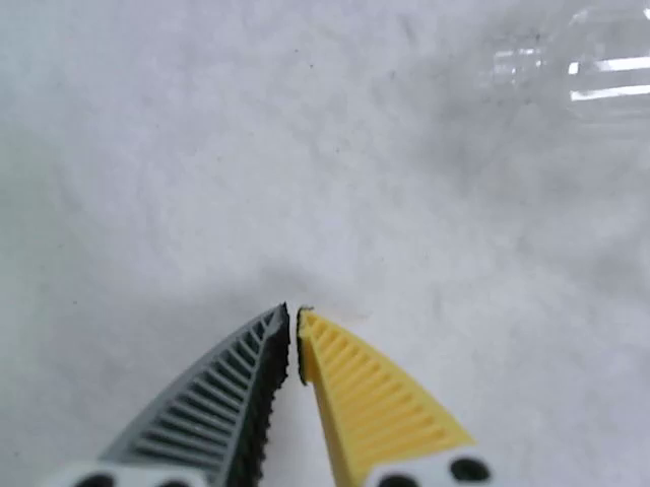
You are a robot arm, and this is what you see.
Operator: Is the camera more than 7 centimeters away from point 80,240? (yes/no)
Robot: yes
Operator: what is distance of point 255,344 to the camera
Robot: 11.2 centimeters
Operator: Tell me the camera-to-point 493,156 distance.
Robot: 15.7 centimeters
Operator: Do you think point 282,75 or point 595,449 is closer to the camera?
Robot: point 595,449
